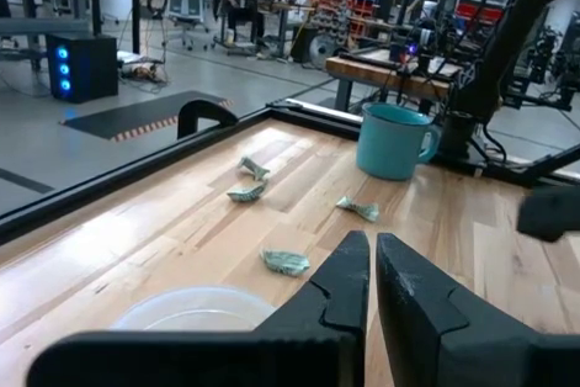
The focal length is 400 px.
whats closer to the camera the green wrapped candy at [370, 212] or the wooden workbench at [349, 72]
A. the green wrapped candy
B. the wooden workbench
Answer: A. the green wrapped candy
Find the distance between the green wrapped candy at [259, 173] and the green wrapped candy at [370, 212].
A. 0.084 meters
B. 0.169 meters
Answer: B. 0.169 meters
